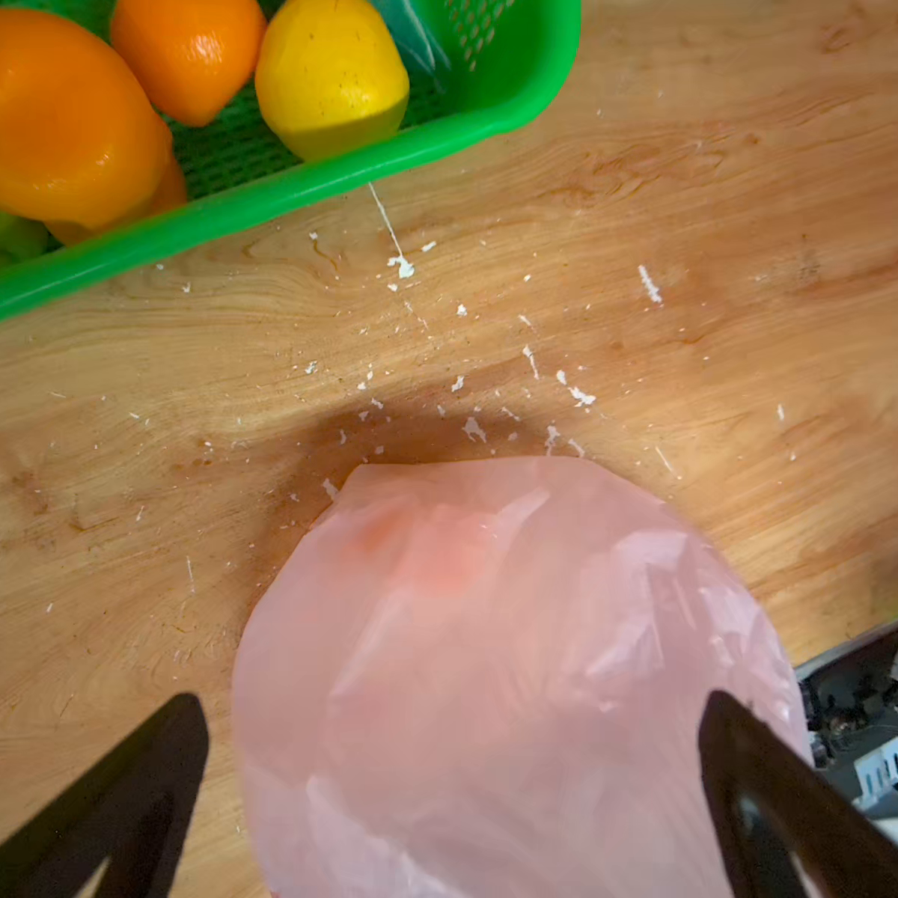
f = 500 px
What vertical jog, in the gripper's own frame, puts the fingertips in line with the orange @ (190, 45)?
13.3 cm up.
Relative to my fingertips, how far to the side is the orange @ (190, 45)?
11.7 cm to the left.
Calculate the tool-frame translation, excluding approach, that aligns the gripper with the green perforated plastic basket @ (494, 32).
3.0 cm to the right / 14.8 cm up.
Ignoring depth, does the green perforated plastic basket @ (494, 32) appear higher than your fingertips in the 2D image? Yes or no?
Yes.
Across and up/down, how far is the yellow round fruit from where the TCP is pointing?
5.0 cm to the left / 11.8 cm up.
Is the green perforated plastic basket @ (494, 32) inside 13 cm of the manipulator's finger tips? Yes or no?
No.
